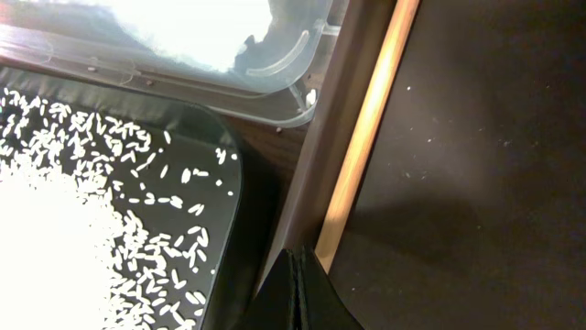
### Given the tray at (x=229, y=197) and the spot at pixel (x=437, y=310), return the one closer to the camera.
the spot at pixel (x=437, y=310)

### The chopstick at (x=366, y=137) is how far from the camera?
4.2 inches

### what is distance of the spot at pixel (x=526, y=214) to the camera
3.5 inches

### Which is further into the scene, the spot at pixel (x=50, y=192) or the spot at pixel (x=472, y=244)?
the spot at pixel (x=50, y=192)

